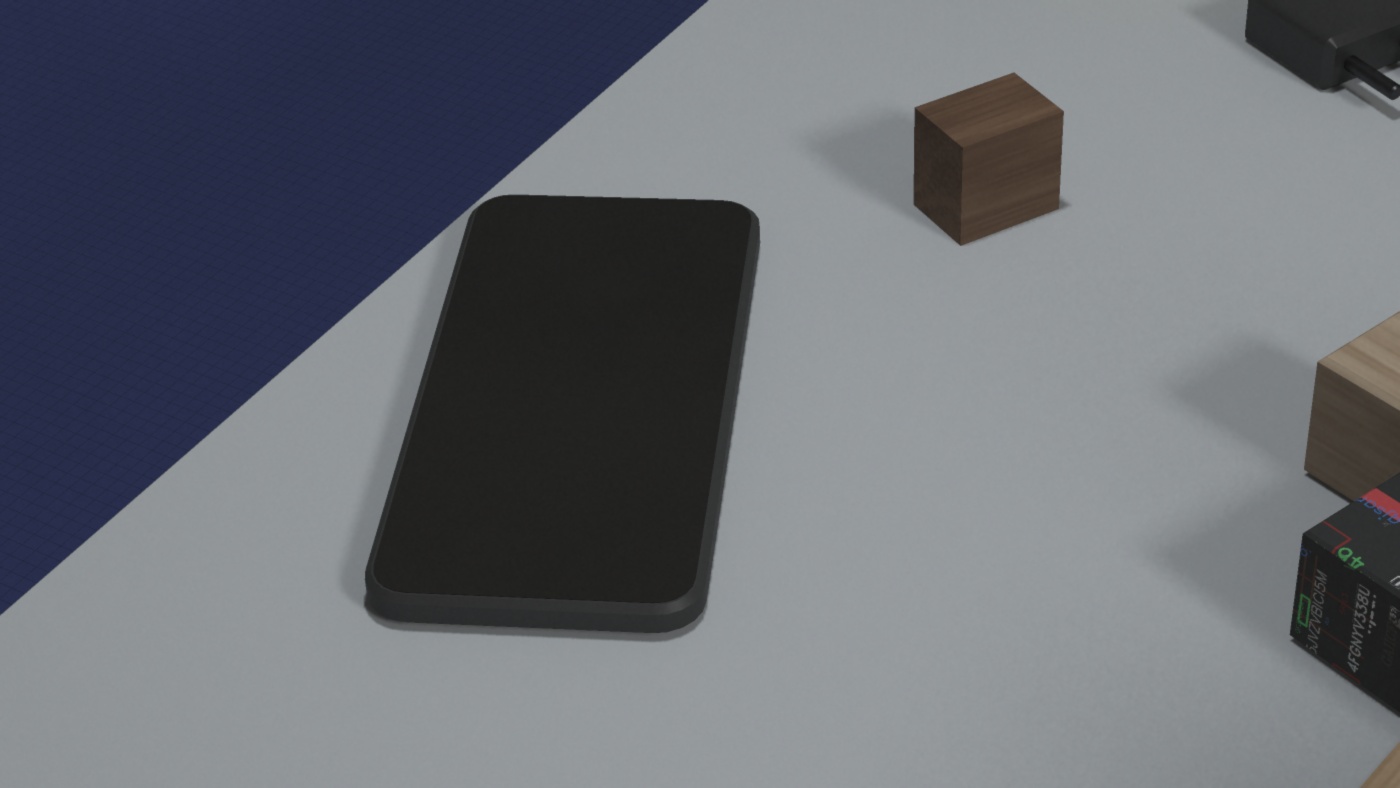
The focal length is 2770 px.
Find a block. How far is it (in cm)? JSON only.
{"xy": [987, 158], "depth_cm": 66.8}
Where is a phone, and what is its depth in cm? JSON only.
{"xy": [572, 418], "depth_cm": 62.0}
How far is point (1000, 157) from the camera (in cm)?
67.0
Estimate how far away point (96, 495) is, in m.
1.913
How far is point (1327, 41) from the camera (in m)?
0.718
